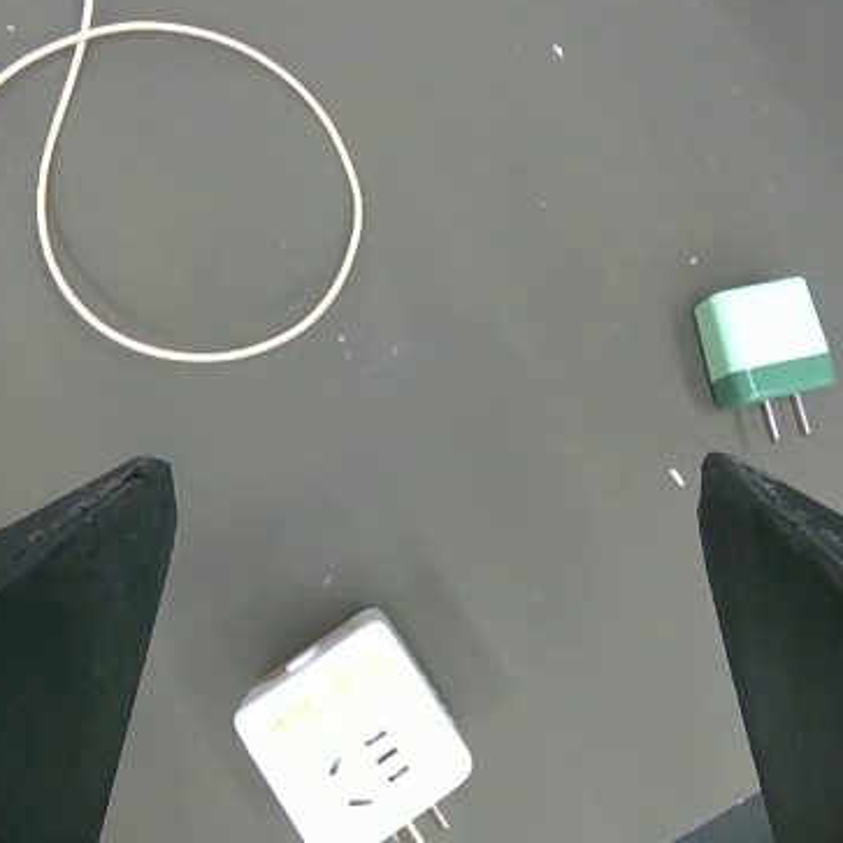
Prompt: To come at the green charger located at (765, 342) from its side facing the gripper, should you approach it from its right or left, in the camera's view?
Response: left

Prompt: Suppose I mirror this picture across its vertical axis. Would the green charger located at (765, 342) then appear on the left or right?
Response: left

